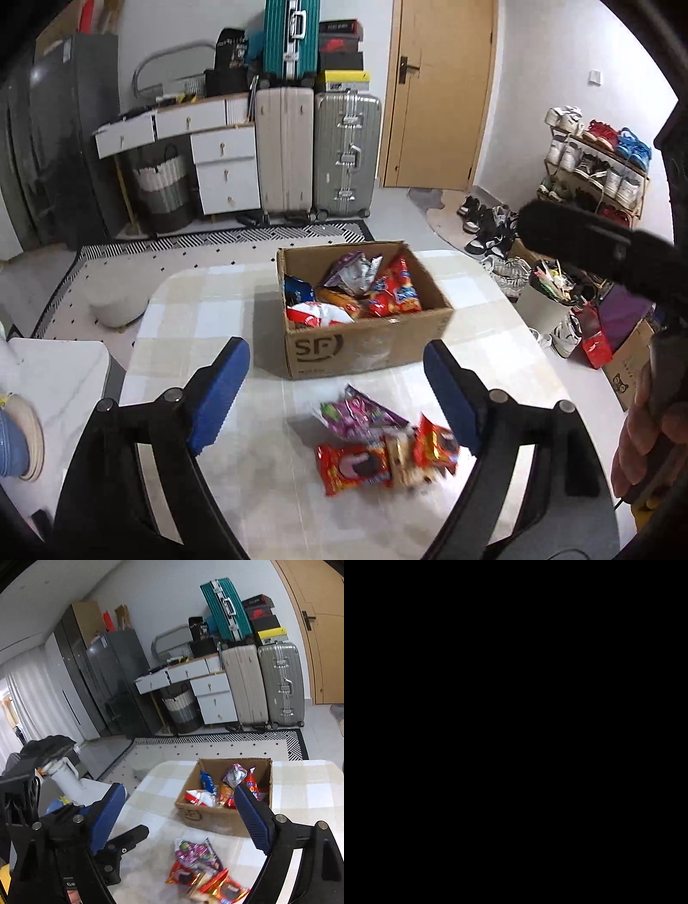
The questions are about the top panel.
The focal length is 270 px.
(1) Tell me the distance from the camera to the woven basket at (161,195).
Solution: Around 1.51 m.
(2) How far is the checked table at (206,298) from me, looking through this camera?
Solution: Close to 0.48 m.
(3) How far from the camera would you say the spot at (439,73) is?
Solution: Maybe 1.82 m.
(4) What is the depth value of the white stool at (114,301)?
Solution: Estimated at 1.06 m.
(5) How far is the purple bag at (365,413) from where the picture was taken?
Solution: That's 0.31 m.
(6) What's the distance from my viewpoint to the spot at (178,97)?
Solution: About 1.22 m.
